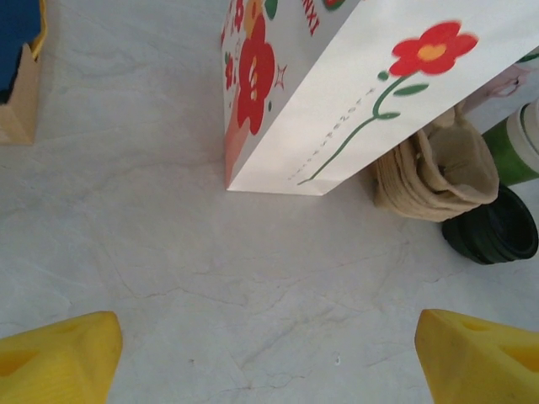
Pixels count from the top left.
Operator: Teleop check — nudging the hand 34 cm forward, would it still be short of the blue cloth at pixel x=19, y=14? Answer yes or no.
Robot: No
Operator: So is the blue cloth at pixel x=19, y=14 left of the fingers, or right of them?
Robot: Left
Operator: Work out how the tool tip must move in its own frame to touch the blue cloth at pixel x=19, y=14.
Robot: 20.3 cm to the left, 9.3 cm up and 24.4 cm forward
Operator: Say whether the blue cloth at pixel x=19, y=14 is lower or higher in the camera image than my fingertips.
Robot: Higher
